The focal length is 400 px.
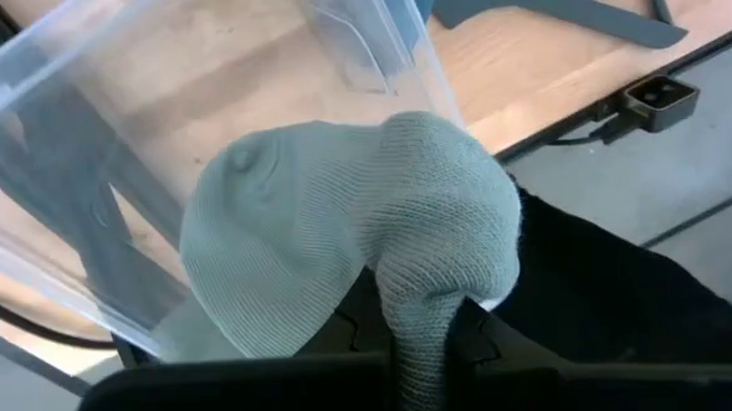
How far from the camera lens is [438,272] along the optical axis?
0.259 feet

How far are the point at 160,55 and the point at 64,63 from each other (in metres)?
0.059

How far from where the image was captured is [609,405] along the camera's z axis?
0.035 m

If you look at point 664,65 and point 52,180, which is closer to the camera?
point 52,180

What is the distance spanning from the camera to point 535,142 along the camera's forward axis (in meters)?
0.412

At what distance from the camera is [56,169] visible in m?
0.295

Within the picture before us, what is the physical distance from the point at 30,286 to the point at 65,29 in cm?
23.0

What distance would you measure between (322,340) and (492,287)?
3.8 cm

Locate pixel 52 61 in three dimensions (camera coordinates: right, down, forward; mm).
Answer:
(-202, -93, 255)

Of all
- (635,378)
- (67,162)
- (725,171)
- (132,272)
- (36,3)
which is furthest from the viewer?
(725,171)

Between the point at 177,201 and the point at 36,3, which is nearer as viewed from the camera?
the point at 36,3

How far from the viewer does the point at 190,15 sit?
0.262 m

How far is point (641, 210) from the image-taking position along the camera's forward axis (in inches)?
81.14

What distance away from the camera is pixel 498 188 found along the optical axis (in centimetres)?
9.3

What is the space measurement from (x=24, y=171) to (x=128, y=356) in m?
0.213

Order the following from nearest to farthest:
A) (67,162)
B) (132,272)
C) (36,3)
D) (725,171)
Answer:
(36,3) → (67,162) → (132,272) → (725,171)

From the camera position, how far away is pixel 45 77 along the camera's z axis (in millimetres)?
259

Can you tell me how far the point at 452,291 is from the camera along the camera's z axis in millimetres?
80

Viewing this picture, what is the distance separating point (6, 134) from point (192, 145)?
0.119 m

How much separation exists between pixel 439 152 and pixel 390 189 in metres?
0.015

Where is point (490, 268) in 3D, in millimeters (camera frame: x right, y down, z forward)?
(25, 13, 81)

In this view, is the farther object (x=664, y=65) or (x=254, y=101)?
(x=664, y=65)

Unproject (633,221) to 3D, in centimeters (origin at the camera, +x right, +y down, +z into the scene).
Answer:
(139.5, 8.5, 209.4)
